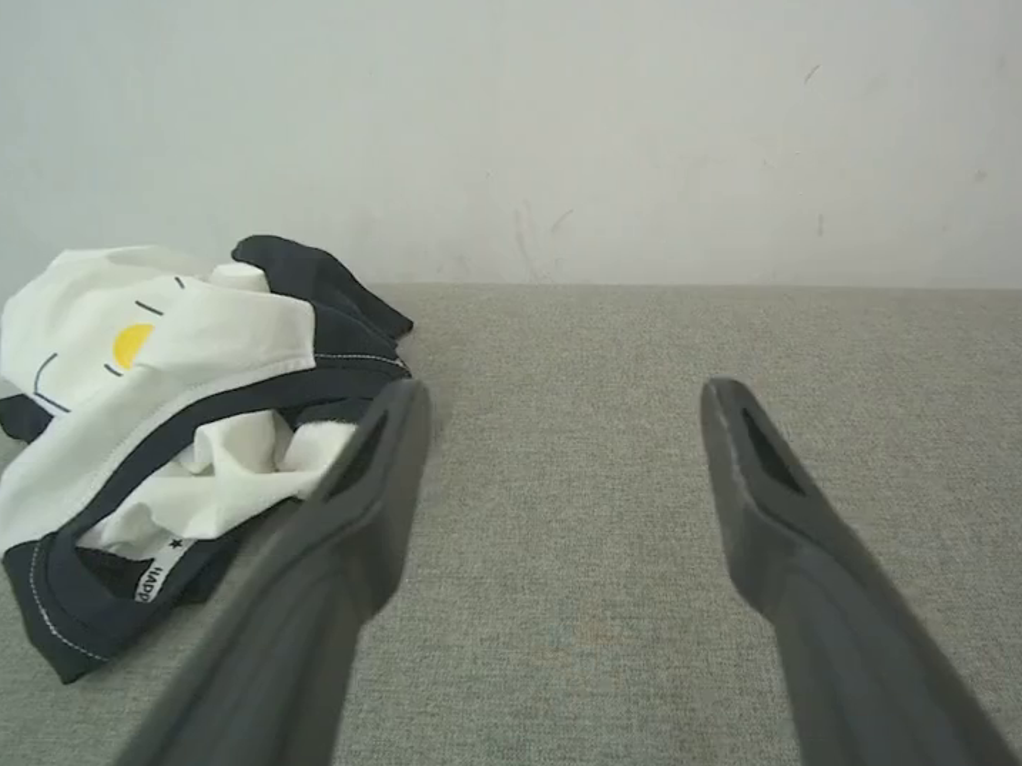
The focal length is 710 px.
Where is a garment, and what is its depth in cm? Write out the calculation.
Position in the image: (198, 371)
Endpoints: (0, 556), (309, 247)
Size in pixels = √((309 - 0)² + (556 - 247)²) = 437 px
True size ≈ 18.3 cm
Depth = focal length · true size / size in pixels = 710 · 18.3 / 437 = 29.7 cm
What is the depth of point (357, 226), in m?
0.624
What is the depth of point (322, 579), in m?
0.070
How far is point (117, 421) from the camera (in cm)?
27.1
